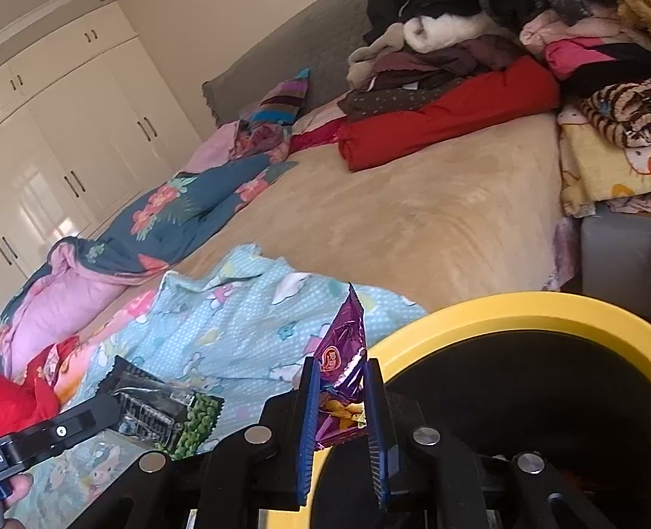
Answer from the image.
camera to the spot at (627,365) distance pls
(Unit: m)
0.146 m.

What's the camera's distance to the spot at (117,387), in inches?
6.4 in.

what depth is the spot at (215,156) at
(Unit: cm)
135.5 cm.

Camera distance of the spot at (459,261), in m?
0.371 m.

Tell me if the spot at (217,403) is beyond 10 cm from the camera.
Yep.

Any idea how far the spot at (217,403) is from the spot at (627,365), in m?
0.261 m.

